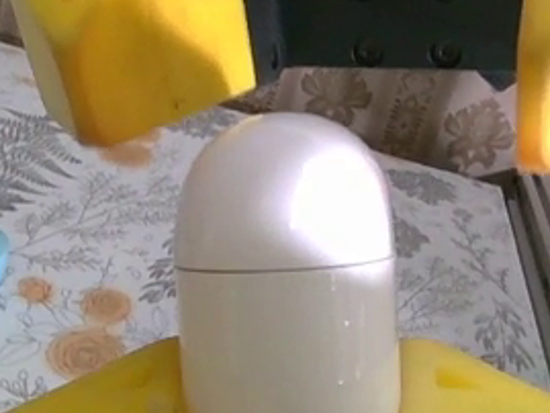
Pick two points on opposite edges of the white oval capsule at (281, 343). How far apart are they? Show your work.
Physical span ~ 1.9 cm
Edge pixels: (181, 347), (398, 340)
Span in the image = sqrt((398 - 181)**2 + (347 - 340)**2) = 217 px
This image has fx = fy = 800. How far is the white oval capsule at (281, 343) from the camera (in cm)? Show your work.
Depth = focal length * physical span / span in the image = 800 * 1.9 / 217 = 7.0 cm
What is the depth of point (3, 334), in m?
0.40
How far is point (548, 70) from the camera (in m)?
0.07
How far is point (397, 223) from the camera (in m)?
0.60
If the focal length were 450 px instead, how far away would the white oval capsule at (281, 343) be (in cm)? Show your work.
Depth = focal length * physical span / span in the image = 450 * 1.9 / 217 = 3.9 cm
